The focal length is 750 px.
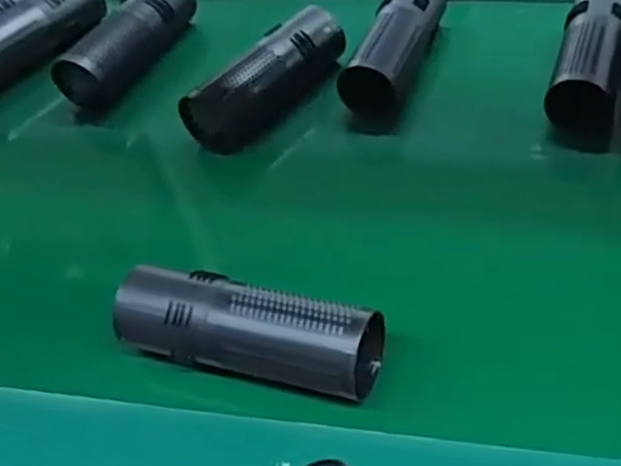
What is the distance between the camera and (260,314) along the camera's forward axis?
1.498 feet

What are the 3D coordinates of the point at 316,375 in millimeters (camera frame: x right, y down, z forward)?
(5, 82, 438)

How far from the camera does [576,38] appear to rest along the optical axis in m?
0.625

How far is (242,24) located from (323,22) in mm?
208

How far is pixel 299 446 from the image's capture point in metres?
0.432

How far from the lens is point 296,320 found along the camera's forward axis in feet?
1.476

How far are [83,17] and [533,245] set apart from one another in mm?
532

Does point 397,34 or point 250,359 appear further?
point 397,34

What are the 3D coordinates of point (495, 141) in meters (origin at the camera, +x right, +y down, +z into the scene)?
(0.166, -0.082, 0.652)

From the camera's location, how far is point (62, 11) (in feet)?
2.667

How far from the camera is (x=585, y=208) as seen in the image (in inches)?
24.40

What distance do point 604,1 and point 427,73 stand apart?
177mm

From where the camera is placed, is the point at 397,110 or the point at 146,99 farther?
the point at 146,99

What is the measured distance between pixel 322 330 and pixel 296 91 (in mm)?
315

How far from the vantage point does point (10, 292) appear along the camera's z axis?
43.36 inches

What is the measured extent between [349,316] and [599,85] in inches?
11.82

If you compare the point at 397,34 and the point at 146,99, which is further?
the point at 146,99

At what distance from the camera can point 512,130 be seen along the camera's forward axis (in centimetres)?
64.8

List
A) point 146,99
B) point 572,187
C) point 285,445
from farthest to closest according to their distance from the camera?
point 146,99, point 572,187, point 285,445

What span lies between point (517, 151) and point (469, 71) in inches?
4.11

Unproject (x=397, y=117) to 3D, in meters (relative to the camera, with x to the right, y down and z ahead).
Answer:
(0.077, -0.101, 0.650)

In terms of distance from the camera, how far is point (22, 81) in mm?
838

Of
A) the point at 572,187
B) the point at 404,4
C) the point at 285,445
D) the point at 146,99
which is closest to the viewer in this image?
the point at 285,445
